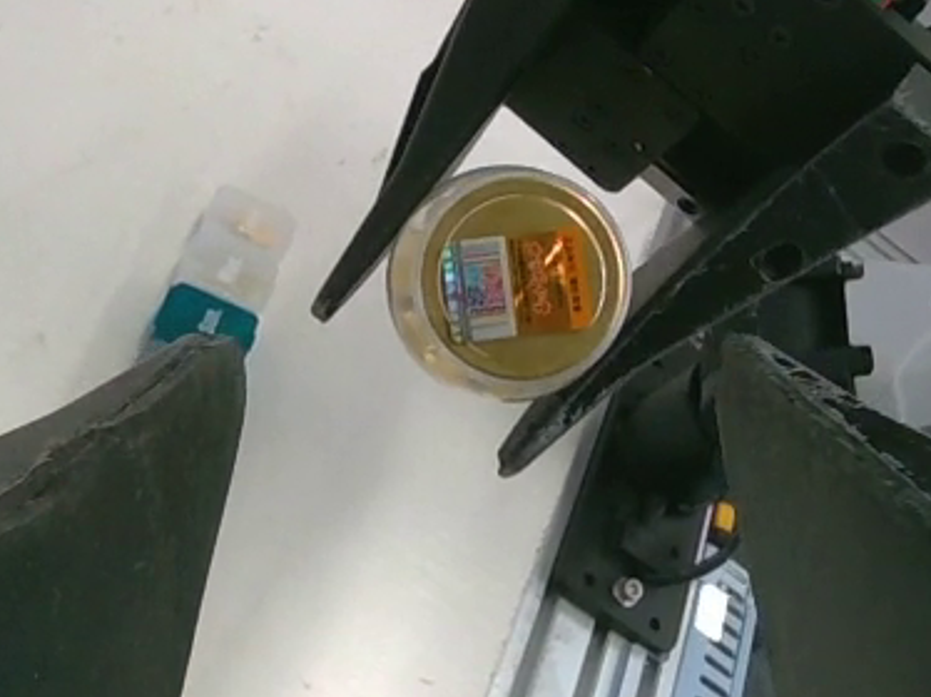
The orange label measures 12 mm across.
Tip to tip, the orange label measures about 17 mm.
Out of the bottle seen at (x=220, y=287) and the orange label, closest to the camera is the orange label.
